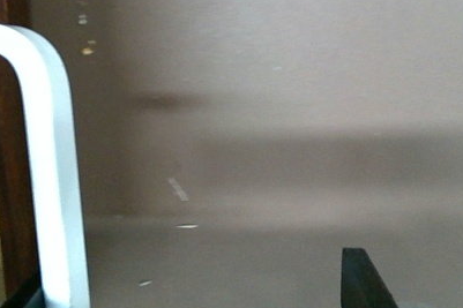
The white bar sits nine centimetres from the gripper's fingertips.
